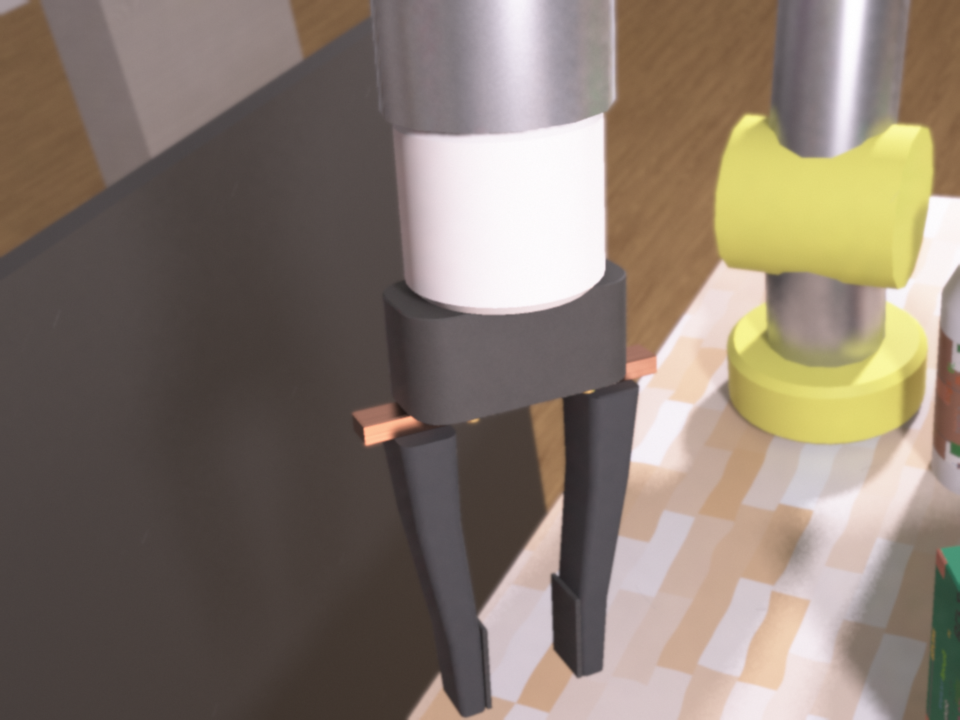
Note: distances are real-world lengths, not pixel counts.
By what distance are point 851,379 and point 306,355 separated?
358 mm

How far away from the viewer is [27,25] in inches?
196.88

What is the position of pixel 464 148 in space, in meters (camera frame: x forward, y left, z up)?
(0.282, 0.004, 0.049)

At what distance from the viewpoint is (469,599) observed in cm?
34.3

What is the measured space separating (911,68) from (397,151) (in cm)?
324.9

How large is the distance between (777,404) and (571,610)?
0.271 m

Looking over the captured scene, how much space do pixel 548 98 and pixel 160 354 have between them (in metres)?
0.450

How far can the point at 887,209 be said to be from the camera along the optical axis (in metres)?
0.533

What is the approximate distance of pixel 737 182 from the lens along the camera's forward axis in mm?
567

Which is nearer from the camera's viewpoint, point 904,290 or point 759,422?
point 759,422

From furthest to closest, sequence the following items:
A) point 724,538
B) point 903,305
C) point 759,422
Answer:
point 903,305 > point 759,422 > point 724,538

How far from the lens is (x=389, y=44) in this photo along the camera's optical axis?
0.923 ft

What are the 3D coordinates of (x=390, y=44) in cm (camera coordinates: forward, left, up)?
(28.1, 2.1, 7.2)

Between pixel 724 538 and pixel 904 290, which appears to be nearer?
pixel 724 538

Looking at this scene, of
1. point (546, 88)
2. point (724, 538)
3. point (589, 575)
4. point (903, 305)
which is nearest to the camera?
point (546, 88)

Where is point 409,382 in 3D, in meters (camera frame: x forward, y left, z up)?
(0.312, 0.018, -0.006)

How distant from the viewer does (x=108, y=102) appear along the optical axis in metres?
2.562

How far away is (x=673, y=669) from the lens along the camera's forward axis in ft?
1.653

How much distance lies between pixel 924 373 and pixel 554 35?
15.85 inches

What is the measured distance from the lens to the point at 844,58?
53.5cm

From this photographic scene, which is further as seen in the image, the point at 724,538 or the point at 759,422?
the point at 759,422

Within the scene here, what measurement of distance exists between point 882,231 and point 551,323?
27.9 centimetres

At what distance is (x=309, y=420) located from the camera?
811 millimetres
